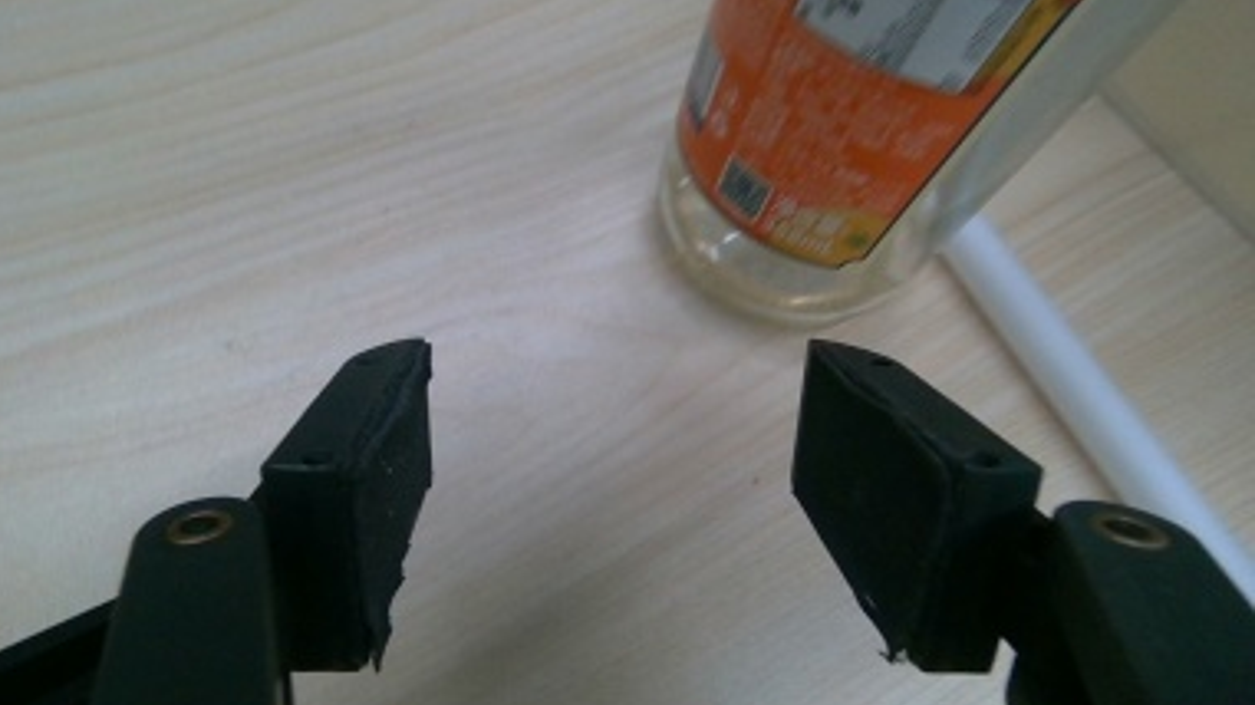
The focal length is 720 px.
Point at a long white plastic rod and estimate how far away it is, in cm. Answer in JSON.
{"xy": [1141, 469], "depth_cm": 14.9}
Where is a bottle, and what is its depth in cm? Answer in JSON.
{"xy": [887, 77], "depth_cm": 10.1}
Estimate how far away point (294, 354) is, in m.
0.151
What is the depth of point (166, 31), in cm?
18.9
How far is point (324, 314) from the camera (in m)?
0.156
